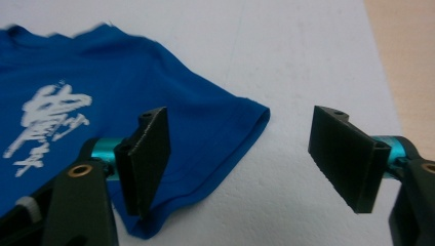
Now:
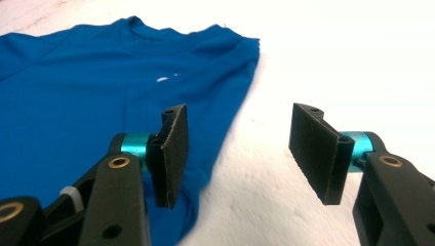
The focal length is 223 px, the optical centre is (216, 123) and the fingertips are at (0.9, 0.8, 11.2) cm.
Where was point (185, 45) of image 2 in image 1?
[72, 48]
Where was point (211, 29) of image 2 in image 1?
[100, 29]
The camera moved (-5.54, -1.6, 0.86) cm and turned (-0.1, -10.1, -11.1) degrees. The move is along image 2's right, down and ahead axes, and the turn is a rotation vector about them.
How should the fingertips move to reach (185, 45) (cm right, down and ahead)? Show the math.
Same point in image 1: (72, 48)
Lens distortion: small
Without the rotation = (72, 48) rotated by (0.1, 10.1, 11.1) degrees = (137, 33)
Shift in x = 137 - 185 = -48 px
Pixels from centre = 137 - 216 = -79 px
Depth = (focal length * move right - pixels from centre * move ahead) / shift = (223 * (-5.54) - (-79) * 0.86) / (-48) = (-1235.42 - (-67.94)) / (-48) = -1167.48 / (-48) = 24.3 cm
Right of the camera = (x - centre x) * depth / focal length = (185 - 216) * 24.3 / 223 = -3.4 cm
Down from the camera = (y - centre y) * depth / focal length = (45 - 123) * 24.3 / 223 = -8.5 cm
Offset = (right, down, depth) - fingertips = (-3.4, -8.5, 24.3) - (0.9, 0.8, 11.2) = (-4.3, -9.3, 13.1) cm
Would the fingertips close on that exact spot? no
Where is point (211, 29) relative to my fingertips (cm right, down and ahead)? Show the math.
Same point in image 1: (100, 29)
Lens distortion: small
Without the rotation = (100, 29) rotated by (0.1, 10.1, 11.1) degrees = (164, 19)
Shift in x = 164 - 211 = -47 px
Pixels from centre = 164 - 216 = -52 px
Depth = (focal length * move right - pixels from centre * move ahead) / shift = (223 * (-5.54) - (-52) * 0.86) / (-47) = (-1235.42 - (-44.72)) / (-47) = -1190.7 / (-47) = 25.3 cm
Right of the camera = (x - centre x) * depth / focal length = (211 - 216) * 25.3 / 223 = -0.6 cm
Down from the camera = (y - centre y) * depth / focal length = (29 - 123) * 25.3 / 223 = -10.7 cm
Offset = (right, down, depth) - fingertips = (-0.6, -10.7, 25.3) - (0.9, 0.8, 11.2) = (-1.5, -11.5, 14.1) cm
Would the fingertips close on that exact spot? no
